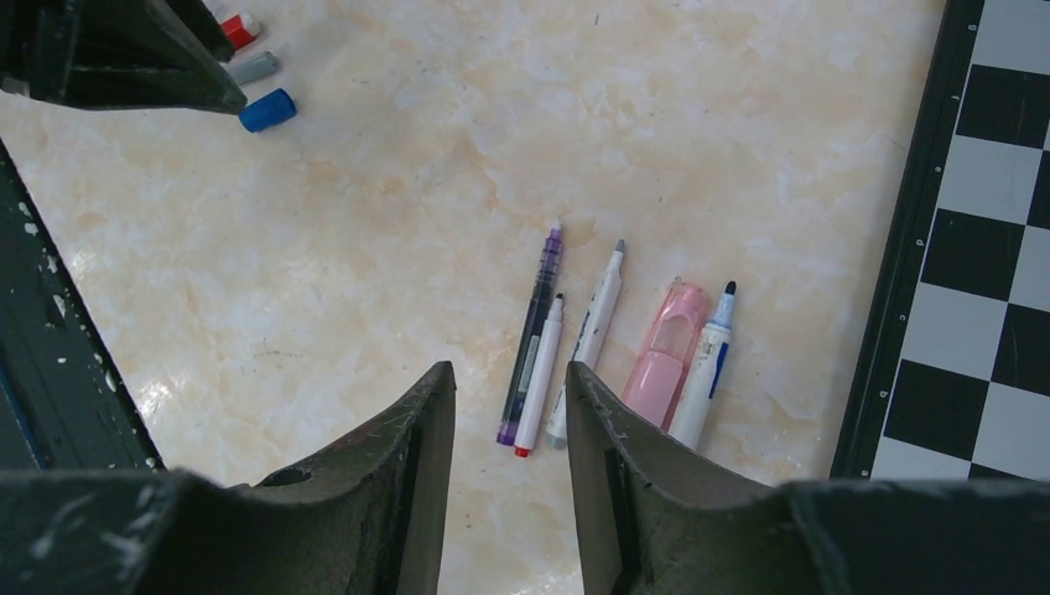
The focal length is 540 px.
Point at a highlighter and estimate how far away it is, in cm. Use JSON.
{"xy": [661, 366], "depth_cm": 26.2}
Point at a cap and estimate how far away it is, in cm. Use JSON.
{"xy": [271, 110], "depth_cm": 32.4}
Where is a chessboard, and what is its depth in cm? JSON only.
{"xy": [950, 397], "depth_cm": 23.1}
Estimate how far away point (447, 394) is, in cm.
12.5
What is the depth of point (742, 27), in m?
0.289
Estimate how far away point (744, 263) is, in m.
0.273
